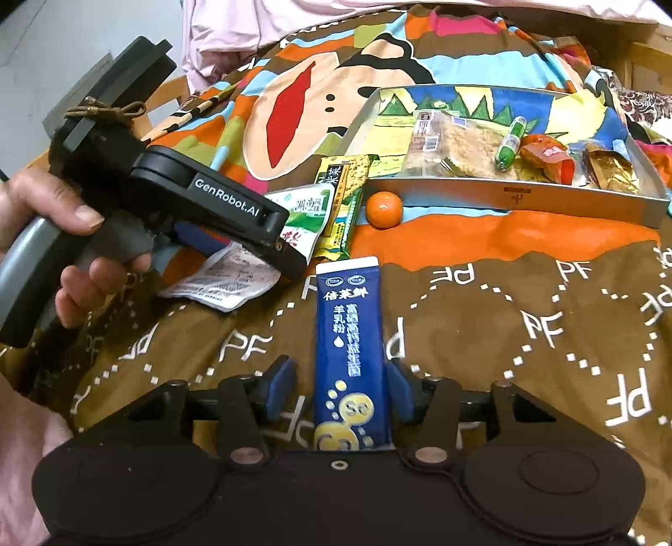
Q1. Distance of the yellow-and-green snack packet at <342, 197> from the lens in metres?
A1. 0.256 m

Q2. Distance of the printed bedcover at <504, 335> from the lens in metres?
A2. 0.156 m

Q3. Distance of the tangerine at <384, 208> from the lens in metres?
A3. 0.263 m

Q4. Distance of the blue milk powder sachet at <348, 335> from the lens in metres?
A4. 0.143 m

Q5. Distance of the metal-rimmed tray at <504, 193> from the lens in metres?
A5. 0.230 m

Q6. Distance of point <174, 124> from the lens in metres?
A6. 0.475 m

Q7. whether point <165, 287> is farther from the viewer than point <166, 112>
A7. No

